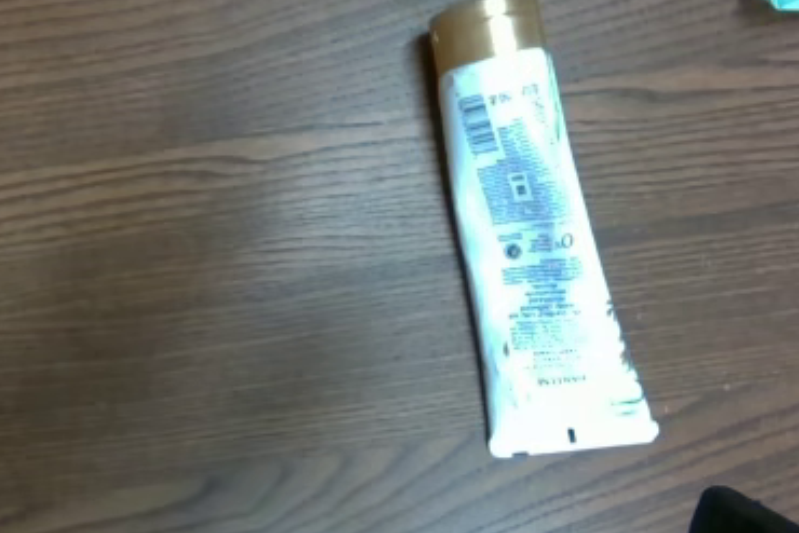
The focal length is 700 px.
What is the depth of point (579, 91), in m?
0.339
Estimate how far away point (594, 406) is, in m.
0.320
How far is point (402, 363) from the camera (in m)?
0.348
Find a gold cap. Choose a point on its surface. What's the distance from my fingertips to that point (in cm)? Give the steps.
Where the fingertips would meet: pixel (298, 526), depth: about 9.5 cm
Gold cap: pixel (486, 26), depth: about 29.3 cm
Forward = object depth - fingertip depth = 29.3 - 9.5 = 19.8 cm
Right of the fingertips: about 7.7 cm
Down from the fingertips: about -13.9 cm
Straight-line distance = sqrt(forward^2 + right^2 + down^2) = sqrt(19.8^2 + 7.7^2 + (-13.9)^2) = 25.4 cm
